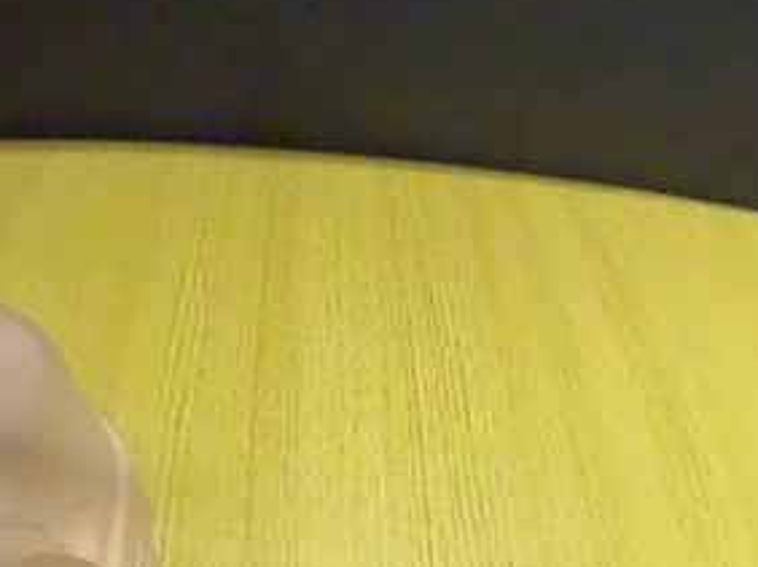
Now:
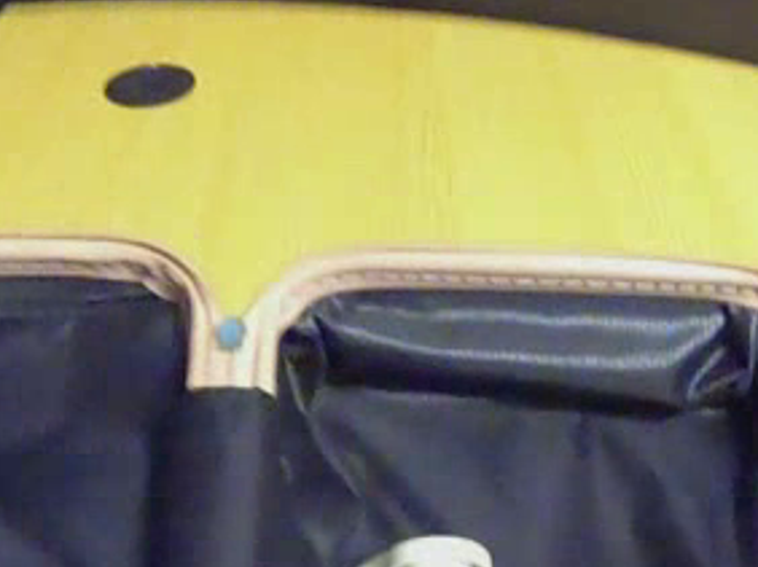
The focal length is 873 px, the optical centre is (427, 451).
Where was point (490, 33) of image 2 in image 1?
[94, 160]
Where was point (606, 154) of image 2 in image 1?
[158, 295]
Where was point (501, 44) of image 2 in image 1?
[100, 171]
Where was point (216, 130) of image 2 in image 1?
out of view
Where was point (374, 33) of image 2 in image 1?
out of view
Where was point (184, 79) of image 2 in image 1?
out of view
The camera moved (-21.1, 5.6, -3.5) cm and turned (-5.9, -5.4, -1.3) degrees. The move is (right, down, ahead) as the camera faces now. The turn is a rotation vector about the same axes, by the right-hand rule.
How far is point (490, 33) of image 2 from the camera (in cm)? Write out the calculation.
In image 1: (94, 160)
Lens distortion: too large to triangulate
Depth ≈ 54.6 cm
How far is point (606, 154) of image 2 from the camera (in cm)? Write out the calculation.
In image 1: (158, 295)
Lens distortion: too large to triangulate
Depth ≈ 49.3 cm
